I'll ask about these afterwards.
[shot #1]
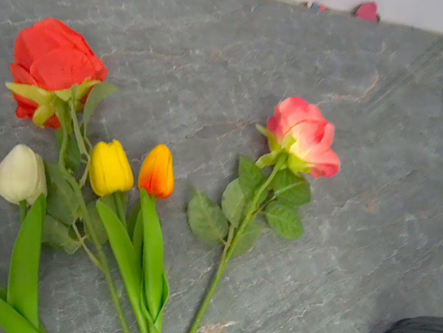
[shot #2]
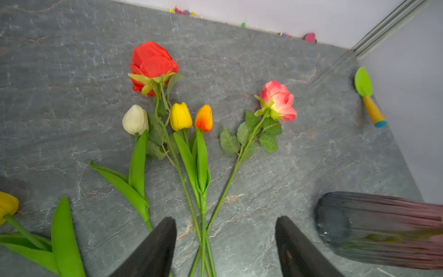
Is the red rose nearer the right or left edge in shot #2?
Left.
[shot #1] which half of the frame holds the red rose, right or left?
Left.
